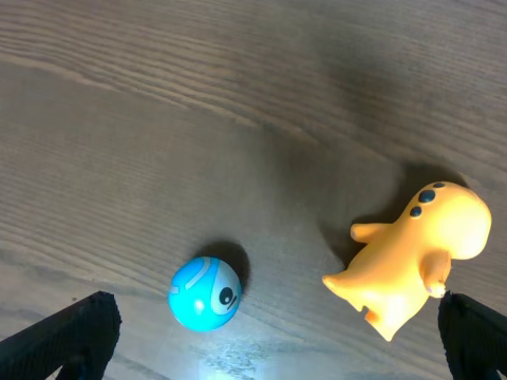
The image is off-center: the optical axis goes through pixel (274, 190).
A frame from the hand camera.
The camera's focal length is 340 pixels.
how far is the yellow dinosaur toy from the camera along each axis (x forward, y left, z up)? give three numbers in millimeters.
(257, -91, -63)

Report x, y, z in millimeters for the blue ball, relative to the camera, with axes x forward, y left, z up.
(261, 53, -77)

